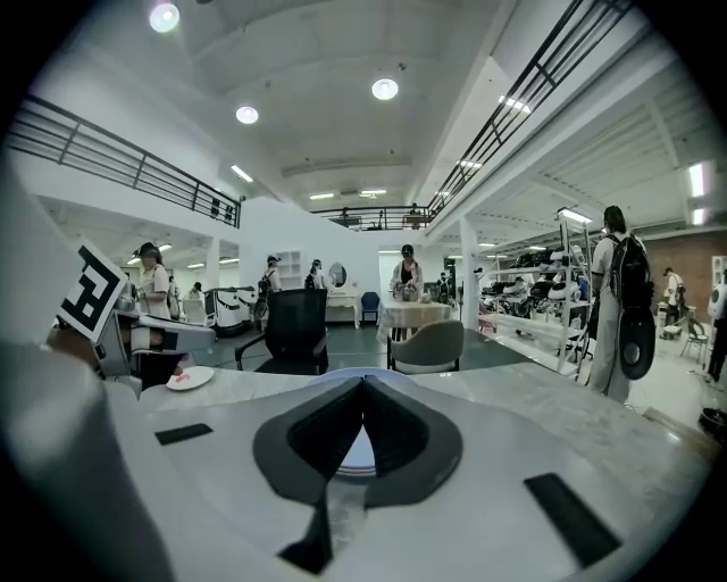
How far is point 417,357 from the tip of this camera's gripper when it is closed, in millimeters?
888

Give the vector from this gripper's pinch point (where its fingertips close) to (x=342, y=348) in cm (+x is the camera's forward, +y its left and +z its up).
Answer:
(255.0, 35.1, -81.6)

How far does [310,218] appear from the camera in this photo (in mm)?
3943

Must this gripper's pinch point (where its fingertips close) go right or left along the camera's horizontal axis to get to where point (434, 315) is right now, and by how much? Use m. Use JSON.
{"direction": "right", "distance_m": 0.699}

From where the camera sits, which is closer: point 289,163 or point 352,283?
point 352,283

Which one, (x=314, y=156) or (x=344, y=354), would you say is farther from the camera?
(x=314, y=156)

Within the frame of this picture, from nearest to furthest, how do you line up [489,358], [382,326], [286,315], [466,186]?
[286,315] < [382,326] < [489,358] < [466,186]

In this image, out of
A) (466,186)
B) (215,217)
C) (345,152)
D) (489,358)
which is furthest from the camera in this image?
(345,152)

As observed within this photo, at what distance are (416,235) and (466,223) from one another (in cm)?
241.5

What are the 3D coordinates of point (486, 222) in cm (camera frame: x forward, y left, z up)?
(338.2, -286.5, 168.8)

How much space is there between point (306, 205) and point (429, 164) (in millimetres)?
5699

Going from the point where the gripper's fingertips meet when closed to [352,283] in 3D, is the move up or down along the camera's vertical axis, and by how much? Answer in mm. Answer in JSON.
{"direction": "up", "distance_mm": 293}

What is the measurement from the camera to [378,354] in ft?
7.74

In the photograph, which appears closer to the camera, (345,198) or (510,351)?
(510,351)

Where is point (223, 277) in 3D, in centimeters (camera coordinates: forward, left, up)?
(460.4, 455.7, 51.5)

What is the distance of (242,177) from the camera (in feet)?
16.14

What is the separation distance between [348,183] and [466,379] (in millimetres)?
8465

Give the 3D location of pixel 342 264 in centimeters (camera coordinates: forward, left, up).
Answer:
(400.1, 53.1, 69.9)

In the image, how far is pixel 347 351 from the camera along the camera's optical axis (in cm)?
251.3

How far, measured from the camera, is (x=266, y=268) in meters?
3.84

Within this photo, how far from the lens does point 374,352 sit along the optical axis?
2.41 metres

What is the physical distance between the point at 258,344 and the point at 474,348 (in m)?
3.60

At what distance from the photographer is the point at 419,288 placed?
7.396 feet

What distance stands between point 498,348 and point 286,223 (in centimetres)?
509.9

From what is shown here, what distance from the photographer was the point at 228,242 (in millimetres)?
3679

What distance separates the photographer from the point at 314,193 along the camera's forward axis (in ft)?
24.14

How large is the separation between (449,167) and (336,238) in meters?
4.99
